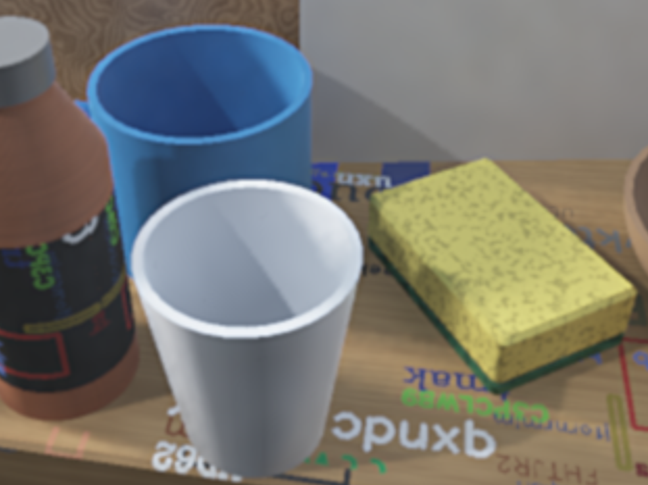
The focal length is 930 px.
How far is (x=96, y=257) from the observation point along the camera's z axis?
290 millimetres

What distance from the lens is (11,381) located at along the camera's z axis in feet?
1.031

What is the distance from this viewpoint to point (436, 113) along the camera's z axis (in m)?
0.423

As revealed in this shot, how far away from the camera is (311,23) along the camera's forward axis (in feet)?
1.279

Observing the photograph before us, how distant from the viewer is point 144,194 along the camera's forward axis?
0.339 m

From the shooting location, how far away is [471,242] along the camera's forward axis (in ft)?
1.165

